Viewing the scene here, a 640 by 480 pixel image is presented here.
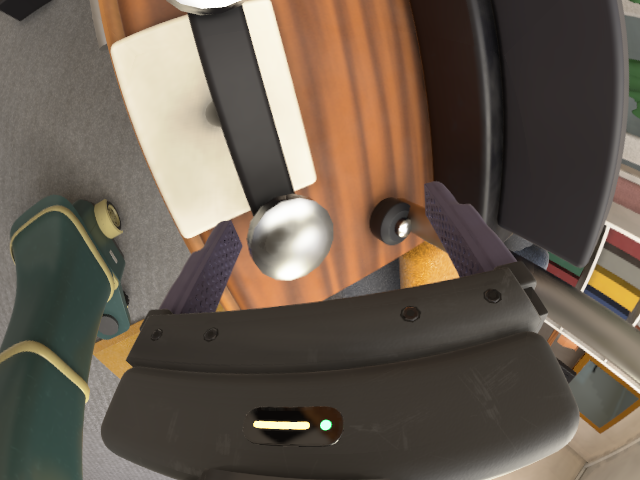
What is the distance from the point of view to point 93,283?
0.626 metres

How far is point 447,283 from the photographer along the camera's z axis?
2.43 inches

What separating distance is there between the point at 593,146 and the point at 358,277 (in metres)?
0.278

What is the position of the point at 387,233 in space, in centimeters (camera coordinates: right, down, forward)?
(6.7, -0.6, 26.6)

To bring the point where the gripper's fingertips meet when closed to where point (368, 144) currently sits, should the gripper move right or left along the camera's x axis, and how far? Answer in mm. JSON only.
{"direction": "right", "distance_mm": 42}

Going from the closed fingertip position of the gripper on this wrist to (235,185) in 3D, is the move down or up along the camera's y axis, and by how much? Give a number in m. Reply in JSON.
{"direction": "up", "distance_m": 0.027}

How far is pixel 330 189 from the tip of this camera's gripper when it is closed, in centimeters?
10.0

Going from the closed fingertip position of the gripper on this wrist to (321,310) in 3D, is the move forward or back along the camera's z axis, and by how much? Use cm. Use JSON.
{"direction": "back", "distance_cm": 8.7}

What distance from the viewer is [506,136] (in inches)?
8.13

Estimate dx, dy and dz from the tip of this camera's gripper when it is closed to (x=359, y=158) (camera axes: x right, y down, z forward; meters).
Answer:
(0.033, -0.063, 0.095)

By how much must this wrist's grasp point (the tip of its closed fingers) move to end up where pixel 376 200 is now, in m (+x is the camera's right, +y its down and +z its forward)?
(0.055, -0.027, 0.125)

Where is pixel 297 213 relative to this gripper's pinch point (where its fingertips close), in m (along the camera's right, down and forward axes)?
(-0.013, 0.003, -0.040)

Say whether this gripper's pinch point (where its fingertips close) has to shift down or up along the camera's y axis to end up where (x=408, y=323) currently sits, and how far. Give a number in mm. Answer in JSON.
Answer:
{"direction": "down", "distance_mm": 32}

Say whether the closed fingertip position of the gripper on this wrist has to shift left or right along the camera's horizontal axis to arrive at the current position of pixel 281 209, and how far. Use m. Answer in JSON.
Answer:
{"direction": "left", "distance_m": 0.020}

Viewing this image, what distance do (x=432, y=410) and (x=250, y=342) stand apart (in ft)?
0.141

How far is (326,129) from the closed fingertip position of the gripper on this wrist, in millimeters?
105

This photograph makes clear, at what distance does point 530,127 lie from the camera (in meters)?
0.178

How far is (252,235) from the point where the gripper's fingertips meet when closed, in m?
0.054

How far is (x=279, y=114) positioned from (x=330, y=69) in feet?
0.210

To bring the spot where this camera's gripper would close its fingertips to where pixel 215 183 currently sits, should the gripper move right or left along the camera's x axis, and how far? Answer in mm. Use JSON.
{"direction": "left", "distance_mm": 80}
